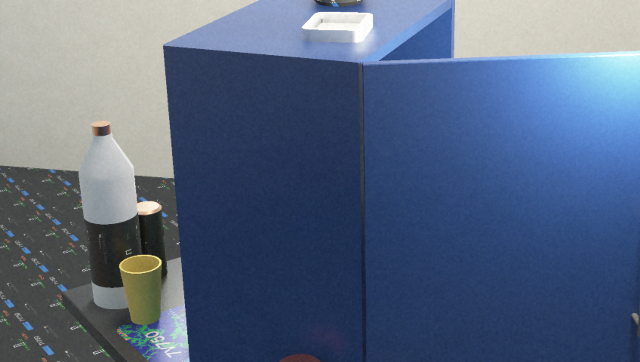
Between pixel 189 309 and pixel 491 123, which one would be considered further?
pixel 189 309

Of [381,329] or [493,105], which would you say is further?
[381,329]

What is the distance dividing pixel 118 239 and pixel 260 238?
48.4 centimetres

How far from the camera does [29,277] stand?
3672 mm

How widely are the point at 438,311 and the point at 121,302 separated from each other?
2.210ft

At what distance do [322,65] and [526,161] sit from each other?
0.258 m

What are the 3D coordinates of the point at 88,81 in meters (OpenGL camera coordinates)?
(-0.976, 0.419, -4.451)

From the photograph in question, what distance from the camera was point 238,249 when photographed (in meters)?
1.319

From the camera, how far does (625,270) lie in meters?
1.264

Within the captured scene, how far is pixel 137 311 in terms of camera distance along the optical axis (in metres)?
1.691

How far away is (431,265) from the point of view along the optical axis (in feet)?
4.101

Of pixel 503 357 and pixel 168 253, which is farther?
pixel 168 253

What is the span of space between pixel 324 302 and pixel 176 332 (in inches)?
17.99

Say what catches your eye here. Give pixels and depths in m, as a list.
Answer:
- tray [337, 27]: 1.306 m
- bottle [109, 215]: 1.692 m

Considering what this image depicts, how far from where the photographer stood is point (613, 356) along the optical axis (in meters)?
1.308

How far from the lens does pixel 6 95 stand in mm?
4579

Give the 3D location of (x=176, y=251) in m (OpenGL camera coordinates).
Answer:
(-0.523, -0.257, -3.839)

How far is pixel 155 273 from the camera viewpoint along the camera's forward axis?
1673 mm
